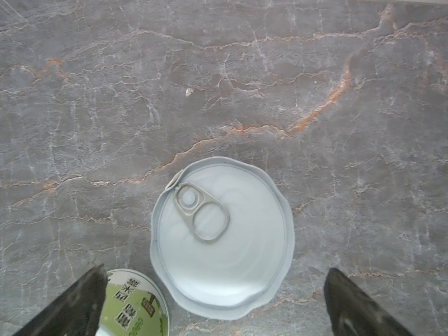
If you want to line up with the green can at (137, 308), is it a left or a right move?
I'd say left.
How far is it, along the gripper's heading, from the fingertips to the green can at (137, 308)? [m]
About 0.021m.
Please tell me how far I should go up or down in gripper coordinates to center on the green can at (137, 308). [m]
It's 0.056m down.
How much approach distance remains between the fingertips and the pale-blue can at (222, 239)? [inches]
0.9in or so.
